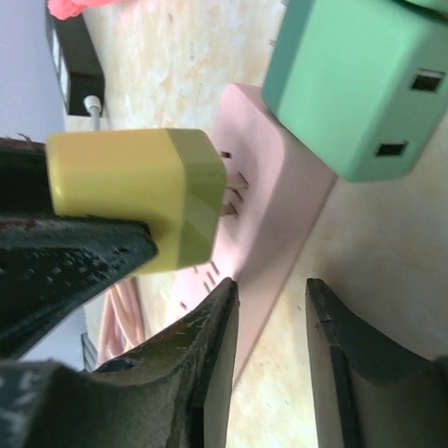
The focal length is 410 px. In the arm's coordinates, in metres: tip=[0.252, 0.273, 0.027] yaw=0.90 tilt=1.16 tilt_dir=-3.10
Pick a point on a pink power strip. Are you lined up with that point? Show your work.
Pink power strip: pixel (261, 235)
Spot straight below the gripper: (275, 285)
Offset right in the picture ≈ 0.006 m (as if seen from straight overhead; perspective puts the point's pixel left of the landing spot)
Offset up in the picture ≈ 0.019 m
Picture right, in the arm's axes = (cos(yaw), sin(yaw)) = (cos(0.90), sin(0.90)) = (0.622, 0.783)
Picture up, in the arm's axes = (-sin(yaw), cos(yaw)) = (-0.783, 0.622)
Move = offset right × picture right + offset up × picture up = 0.006 × (0.622, 0.783) + 0.019 × (-0.783, 0.622) = (-0.011, 0.017) m
Goal = tip + move = (0.252, 0.273) + (-0.011, 0.017) = (0.241, 0.290) m
Length of the move = √((-0.011)² + 0.017²) = 0.02025 m
Lined up (within 0.02 m)? 0.02025 ≥ 0.02, so no
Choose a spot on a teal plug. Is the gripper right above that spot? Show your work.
Teal plug: pixel (373, 58)
Spot straight below the gripper: (275, 285)
Offset right in the picture ≈ 0.057 m
Offset up in the picture ≈ 0.063 m
Picture right, in the arm's axes = (cos(yaw), sin(yaw)) = (cos(0.90), sin(0.90)) = (0.622, 0.783)
Picture up, in the arm's axes = (-sin(yaw), cos(yaw)) = (-0.783, 0.622)
Move = offset right × picture right + offset up × picture up = 0.057 × (0.622, 0.783) + 0.063 × (-0.783, 0.622) = (-0.014, 0.084) m
Goal = tip + move = (0.252, 0.273) + (-0.014, 0.084) = (0.238, 0.357) m
Length of the move = √((-0.014)² + 0.084²) = 0.085 m
Lined up (within 0.02 m)? 0.085 ≥ 0.02, so no
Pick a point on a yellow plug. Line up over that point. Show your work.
Yellow plug: pixel (145, 174)
Spot straight below the gripper: (275, 285)
Offset right in the picture ≈ 0.017 m (as if seen from straight overhead; perspective puts the point's pixel left of the landing spot)
Offset up in the picture ≈ 0.038 m
Picture right, in the arm's axes = (cos(yaw), sin(yaw)) = (cos(0.90), sin(0.90)) = (0.622, 0.783)
Picture up, in the arm's axes = (-sin(yaw), cos(yaw)) = (-0.783, 0.622)
Move = offset right × picture right + offset up × picture up = 0.017 × (0.622, 0.783) + 0.038 × (-0.783, 0.622) = (-0.019, 0.037) m
Goal = tip + move = (0.252, 0.273) + (-0.019, 0.037) = (0.233, 0.310) m
Length of the move = √((-0.019)² + 0.037²) = 0.042 m
Lined up to begin with (within 0.02 m)? 0.042 ≥ 0.02, so no
